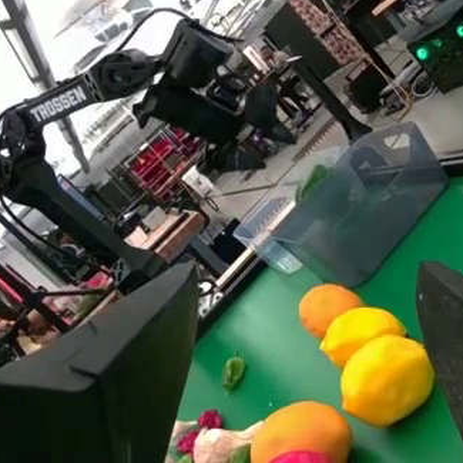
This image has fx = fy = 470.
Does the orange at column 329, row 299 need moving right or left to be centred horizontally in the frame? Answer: left
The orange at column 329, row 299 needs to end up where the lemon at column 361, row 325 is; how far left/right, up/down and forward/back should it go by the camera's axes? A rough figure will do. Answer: 2 centimeters right, 1 centimeter down, 7 centimeters back
